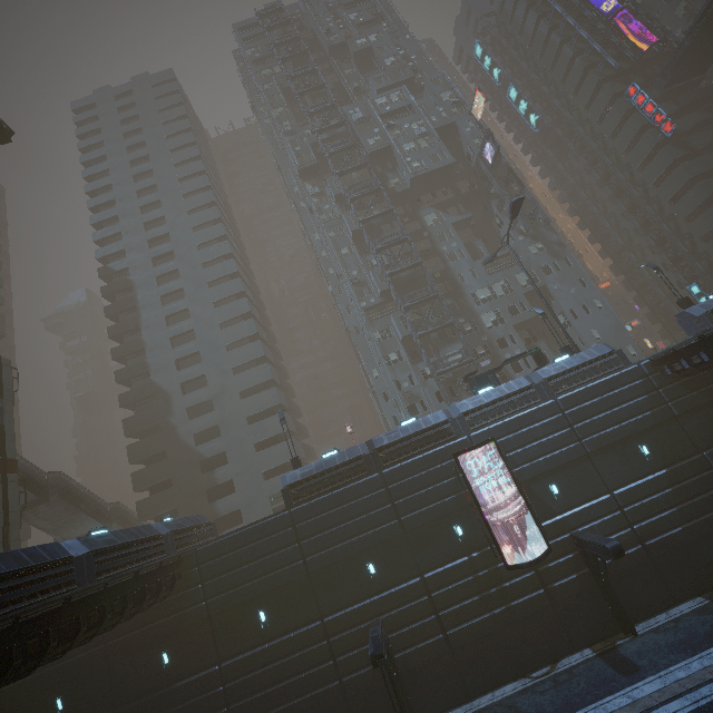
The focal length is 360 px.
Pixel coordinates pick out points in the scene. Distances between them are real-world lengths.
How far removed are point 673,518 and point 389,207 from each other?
3820 cm

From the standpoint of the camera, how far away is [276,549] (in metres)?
21.0

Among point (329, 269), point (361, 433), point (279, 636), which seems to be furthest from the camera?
point (361, 433)

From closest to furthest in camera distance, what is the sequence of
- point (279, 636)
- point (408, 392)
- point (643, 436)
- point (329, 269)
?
point (279, 636) → point (643, 436) → point (408, 392) → point (329, 269)

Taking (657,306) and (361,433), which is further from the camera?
(361,433)

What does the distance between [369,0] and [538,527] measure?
81.7 metres

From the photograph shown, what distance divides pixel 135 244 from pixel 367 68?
1758 inches

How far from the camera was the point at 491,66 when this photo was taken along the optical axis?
199ft

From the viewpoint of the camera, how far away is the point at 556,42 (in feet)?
165

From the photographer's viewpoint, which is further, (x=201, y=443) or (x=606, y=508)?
(x=201, y=443)

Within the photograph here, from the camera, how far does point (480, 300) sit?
40.8m

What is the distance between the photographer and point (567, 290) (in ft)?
132

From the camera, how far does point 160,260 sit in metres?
46.4

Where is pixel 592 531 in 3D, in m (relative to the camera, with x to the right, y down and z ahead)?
(13.25, 9.87, 20.05)

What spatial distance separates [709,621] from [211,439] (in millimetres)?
38562

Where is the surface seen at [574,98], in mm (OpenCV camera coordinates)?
(31253, -37008, 51156)

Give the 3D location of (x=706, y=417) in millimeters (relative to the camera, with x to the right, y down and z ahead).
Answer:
(21361, 3702, 21734)

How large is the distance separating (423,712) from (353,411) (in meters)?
51.2

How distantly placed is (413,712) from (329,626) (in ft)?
18.4

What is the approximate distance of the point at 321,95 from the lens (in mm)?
54000

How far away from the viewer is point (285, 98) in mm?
53625

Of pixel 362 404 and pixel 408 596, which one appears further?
pixel 362 404

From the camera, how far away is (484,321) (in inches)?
1570
